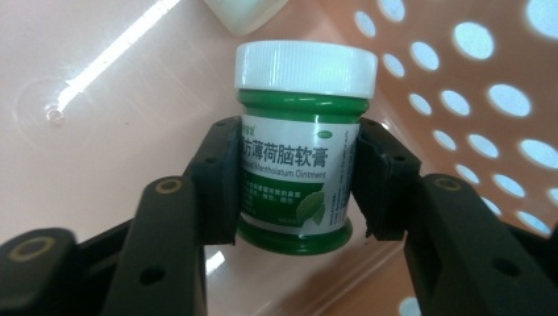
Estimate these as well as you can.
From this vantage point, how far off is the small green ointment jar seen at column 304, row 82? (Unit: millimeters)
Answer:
I'd estimate 77 millimeters.
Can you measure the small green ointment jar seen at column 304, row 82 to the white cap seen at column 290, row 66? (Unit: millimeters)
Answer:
Somewhere around 6 millimeters.
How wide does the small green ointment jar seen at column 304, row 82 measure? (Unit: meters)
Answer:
Just about 0.035 meters.
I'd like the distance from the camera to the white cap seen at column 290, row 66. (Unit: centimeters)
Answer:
That's 7.7 centimeters.
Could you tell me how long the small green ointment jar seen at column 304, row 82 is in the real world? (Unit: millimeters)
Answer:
Looks like 60 millimeters.
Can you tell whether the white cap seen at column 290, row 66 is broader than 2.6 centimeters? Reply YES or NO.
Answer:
NO
